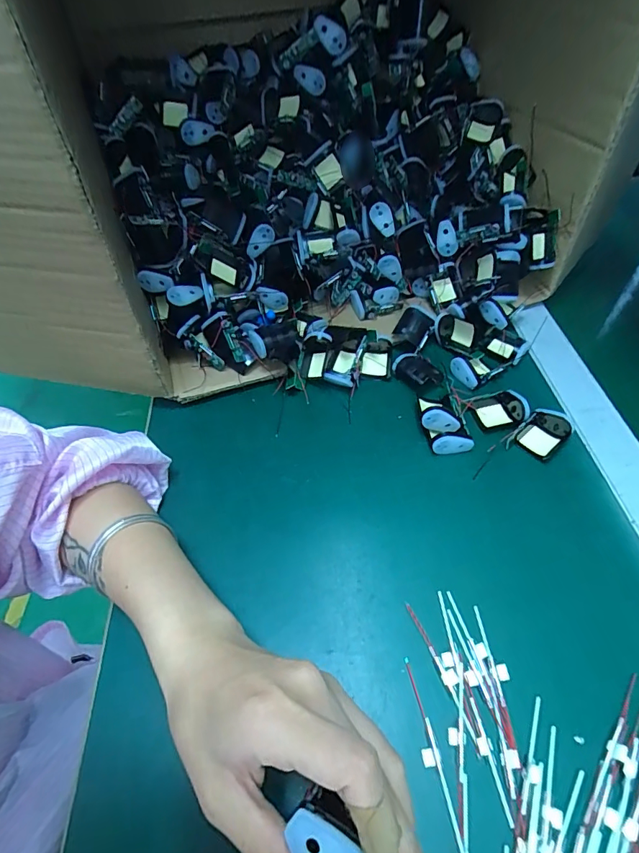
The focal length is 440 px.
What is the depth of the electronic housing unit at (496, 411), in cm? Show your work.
Endpoints: (474, 418), (528, 405)
Actual span: about 5.2 cm
Apparent span = sqrt((528 - 474)^2 + (418 - 405)^2) = 56 px
Distance = focal length * actual span / apparent span = 440 * 5.2 / 56 = 40.9 cm
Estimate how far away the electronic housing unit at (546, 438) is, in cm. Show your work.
Endpoints: (560, 413), (530, 454)
Actual span: about 4.6 cm
Apparent span = sqrt((560 - 530)^2 + (454 - 413)^2) = 51 px
Distance = focal length * actual span / apparent span = 440 * 4.6 / 51 = 39.7 cm
